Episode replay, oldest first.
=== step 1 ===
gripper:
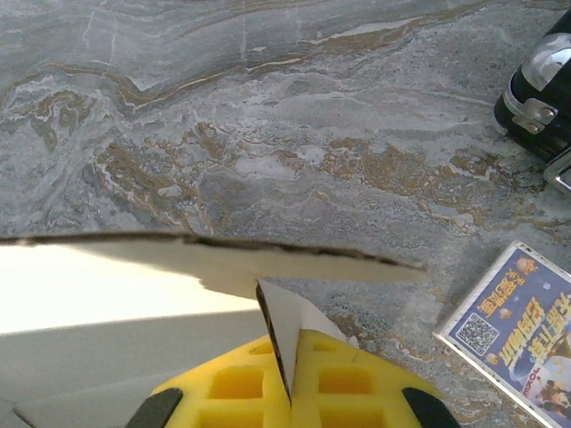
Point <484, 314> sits 16 cm from the camera.
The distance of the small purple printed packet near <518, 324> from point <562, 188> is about 7 cm.
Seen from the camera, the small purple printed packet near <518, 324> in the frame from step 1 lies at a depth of 16 cm.
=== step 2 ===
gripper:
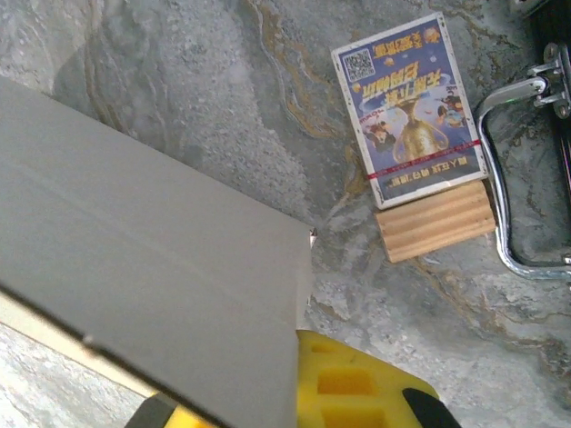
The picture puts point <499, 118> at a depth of 20 cm.
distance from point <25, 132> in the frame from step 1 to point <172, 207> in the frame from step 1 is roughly 14 cm
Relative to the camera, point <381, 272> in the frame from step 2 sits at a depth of 21 cm.
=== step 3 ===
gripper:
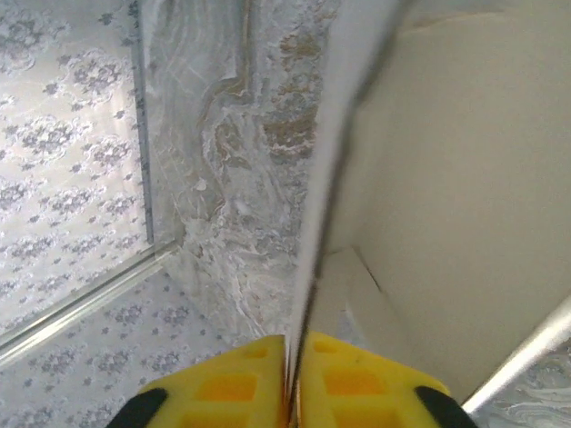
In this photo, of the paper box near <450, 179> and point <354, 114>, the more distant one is point <354, 114>.
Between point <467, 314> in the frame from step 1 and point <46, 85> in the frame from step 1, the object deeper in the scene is point <46, 85> in the frame from step 1.
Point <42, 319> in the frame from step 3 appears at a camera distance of 61 cm.
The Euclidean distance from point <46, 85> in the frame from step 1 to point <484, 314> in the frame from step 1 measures 34 cm.
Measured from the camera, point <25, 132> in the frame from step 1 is 27 cm away.
